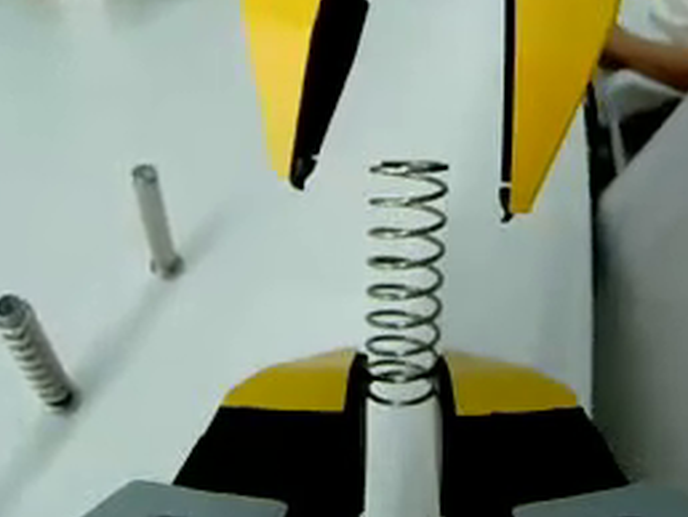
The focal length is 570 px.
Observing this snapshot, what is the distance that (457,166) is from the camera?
13.55 inches

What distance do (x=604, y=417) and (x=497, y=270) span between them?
9.3 cm

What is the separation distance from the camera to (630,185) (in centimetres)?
29.2

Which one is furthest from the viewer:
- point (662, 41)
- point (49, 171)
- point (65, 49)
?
point (662, 41)

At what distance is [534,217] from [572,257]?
3.6cm

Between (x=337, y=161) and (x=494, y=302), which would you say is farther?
(x=337, y=161)

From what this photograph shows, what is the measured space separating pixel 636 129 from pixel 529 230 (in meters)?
0.69

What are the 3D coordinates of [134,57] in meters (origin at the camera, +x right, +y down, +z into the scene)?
(-0.188, -0.168, 0.451)

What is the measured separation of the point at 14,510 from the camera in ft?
0.57

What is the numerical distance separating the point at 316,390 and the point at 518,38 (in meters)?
0.07

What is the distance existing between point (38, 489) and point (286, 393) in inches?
6.04

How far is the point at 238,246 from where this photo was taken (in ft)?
0.95

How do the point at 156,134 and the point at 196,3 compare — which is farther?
the point at 196,3

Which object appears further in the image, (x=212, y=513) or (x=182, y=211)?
(x=182, y=211)

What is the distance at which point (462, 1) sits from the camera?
585 mm

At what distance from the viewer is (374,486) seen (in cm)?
19.8

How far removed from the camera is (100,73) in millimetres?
427

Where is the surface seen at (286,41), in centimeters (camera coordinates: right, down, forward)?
(-1.2, -4.3, 10.6)

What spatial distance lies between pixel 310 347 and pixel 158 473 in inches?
3.38

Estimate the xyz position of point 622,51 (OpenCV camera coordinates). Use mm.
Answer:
(449, -313, 782)

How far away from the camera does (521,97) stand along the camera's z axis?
96mm

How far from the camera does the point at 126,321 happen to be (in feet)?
0.82

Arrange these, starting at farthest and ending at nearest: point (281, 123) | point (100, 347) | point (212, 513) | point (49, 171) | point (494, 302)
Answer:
1. point (49, 171)
2. point (494, 302)
3. point (100, 347)
4. point (281, 123)
5. point (212, 513)
